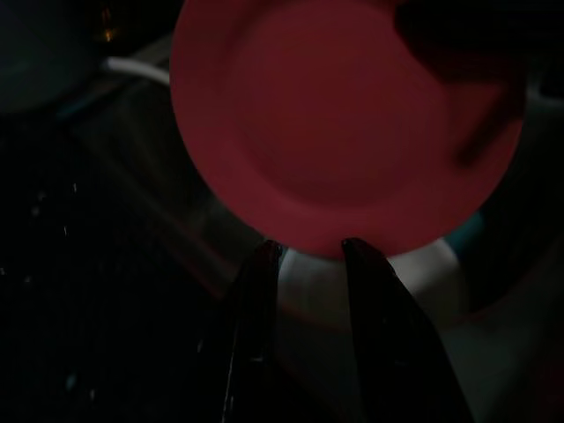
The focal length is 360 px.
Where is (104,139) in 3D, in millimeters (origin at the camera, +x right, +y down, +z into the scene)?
(-164, -62, 328)

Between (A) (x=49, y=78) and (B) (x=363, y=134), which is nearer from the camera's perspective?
(B) (x=363, y=134)

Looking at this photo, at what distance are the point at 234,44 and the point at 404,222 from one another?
0.149 meters

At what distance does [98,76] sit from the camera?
34.2 cm

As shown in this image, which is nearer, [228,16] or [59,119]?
[228,16]

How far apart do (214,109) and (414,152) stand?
0.419 feet

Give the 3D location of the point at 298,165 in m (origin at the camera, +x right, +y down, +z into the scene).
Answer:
(0.009, -0.026, 0.224)

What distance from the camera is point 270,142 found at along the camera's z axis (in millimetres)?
224

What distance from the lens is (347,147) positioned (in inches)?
8.70

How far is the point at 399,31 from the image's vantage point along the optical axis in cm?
17.2

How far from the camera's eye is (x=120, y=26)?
1.245 feet

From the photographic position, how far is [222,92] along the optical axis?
227 millimetres

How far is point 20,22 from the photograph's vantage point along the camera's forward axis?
26.8 cm

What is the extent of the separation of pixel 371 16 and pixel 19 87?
0.280m

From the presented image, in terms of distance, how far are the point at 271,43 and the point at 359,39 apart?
50 millimetres

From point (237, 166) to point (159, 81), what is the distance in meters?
0.203

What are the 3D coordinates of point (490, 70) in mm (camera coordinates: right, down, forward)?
(97, -64, 166)

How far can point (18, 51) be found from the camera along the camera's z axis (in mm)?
275

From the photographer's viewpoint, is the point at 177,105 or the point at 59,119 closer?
the point at 177,105

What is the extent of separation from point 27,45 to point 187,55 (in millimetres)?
163

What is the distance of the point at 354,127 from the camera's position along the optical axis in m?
0.212
